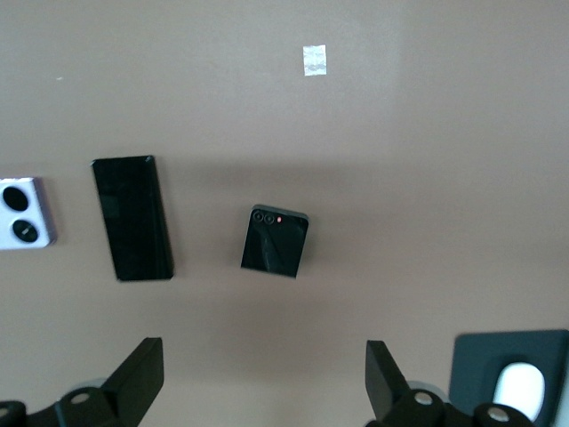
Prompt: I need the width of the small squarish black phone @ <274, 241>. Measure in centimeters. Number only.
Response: 7.0

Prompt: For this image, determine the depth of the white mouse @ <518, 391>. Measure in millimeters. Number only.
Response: 491

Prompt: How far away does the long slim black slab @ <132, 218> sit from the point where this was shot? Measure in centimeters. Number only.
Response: 41.2

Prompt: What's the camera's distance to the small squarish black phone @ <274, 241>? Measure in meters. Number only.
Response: 0.422

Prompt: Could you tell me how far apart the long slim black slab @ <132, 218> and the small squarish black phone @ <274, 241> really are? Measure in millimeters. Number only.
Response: 173

